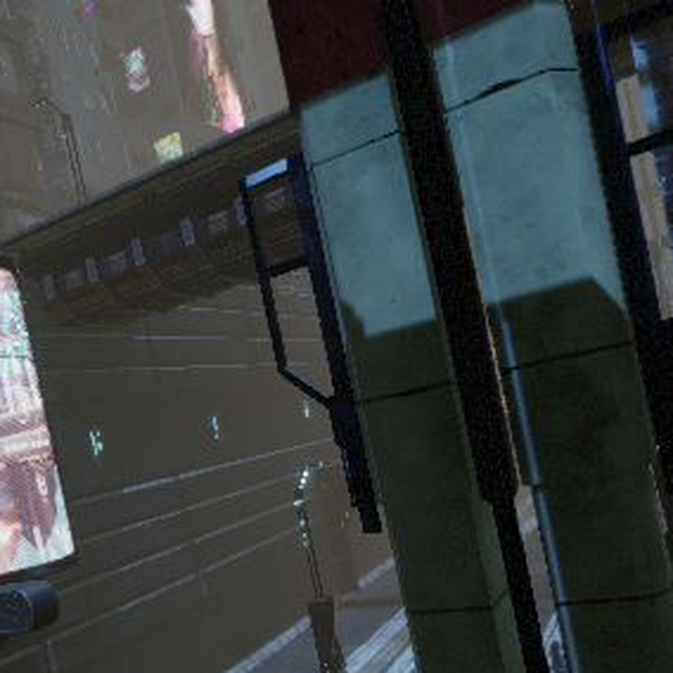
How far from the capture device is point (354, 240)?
646cm

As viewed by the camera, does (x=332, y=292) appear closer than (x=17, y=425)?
Yes

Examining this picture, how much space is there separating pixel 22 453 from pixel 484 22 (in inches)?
550

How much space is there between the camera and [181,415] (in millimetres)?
22216

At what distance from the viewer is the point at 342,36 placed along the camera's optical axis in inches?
257

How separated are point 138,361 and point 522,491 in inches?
1288

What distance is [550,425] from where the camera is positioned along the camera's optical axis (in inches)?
228

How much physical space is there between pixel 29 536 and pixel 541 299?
44.4 ft

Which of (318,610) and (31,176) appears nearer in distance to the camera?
(318,610)

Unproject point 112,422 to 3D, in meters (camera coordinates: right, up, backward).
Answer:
(-5.96, -2.34, -19.36)

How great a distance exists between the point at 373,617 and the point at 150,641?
834cm

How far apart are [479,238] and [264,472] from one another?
20.3 m

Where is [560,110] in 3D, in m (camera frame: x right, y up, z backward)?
(1.53, 1.53, -5.89)

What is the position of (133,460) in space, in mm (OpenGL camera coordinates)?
(-5515, -3407, -19710)

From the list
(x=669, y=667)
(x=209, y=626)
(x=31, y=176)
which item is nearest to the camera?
(x=669, y=667)

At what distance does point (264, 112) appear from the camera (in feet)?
267

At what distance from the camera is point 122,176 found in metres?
44.0

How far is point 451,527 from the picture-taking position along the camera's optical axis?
611 centimetres

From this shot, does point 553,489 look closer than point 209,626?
Yes

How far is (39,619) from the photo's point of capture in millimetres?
10937

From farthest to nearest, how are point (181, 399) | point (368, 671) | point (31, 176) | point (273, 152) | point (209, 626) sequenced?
point (31, 176)
point (181, 399)
point (209, 626)
point (368, 671)
point (273, 152)

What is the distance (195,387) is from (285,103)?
6316 cm

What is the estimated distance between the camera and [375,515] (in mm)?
6637
